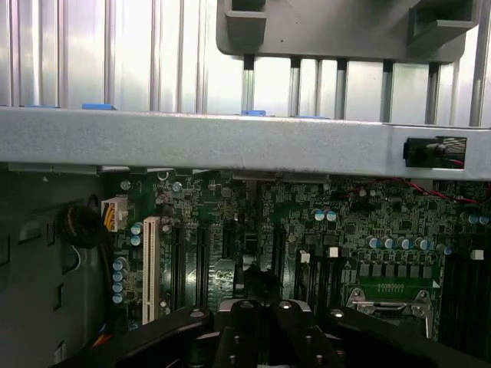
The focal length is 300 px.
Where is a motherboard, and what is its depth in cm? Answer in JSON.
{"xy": [365, 244], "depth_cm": 24.6}
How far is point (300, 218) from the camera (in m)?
0.245
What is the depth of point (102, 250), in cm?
23.7
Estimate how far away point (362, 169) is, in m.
0.093
